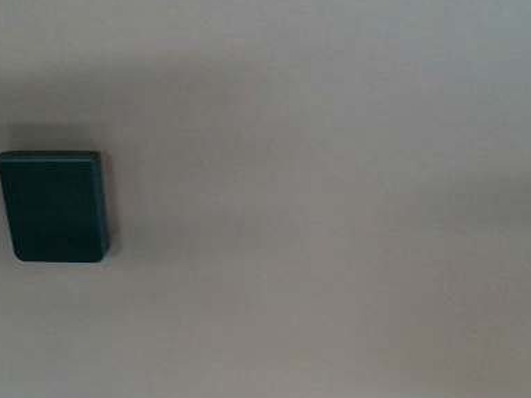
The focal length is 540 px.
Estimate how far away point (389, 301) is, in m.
0.41
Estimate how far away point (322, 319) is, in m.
0.42
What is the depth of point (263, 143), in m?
0.37
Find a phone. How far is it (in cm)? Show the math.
Pixel: (54, 207)
Edge pixels: (4, 206), (105, 206)
Size in the image = 105 - 4 = 101 px
Actual size ≈ 7.3 cm
Depth = focal length * actual size / size in the image = 540 * 7.3 / 101 = 39.0 cm
